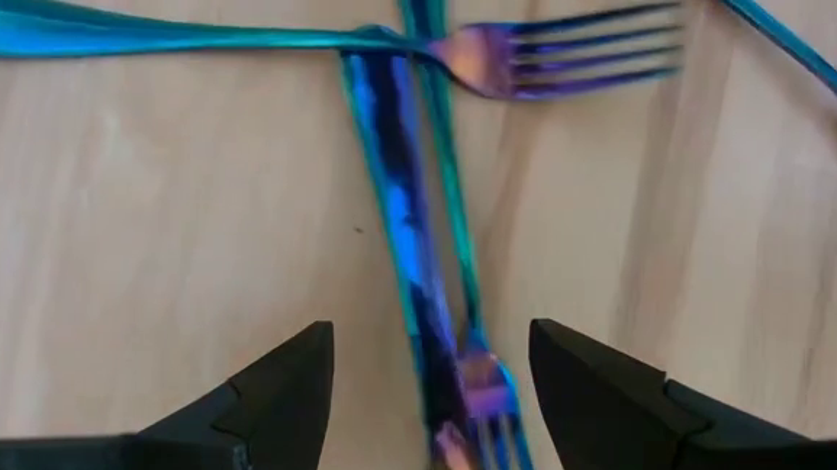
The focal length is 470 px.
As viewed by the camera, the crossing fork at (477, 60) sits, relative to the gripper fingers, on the right.
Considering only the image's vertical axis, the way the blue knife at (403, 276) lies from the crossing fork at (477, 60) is down.
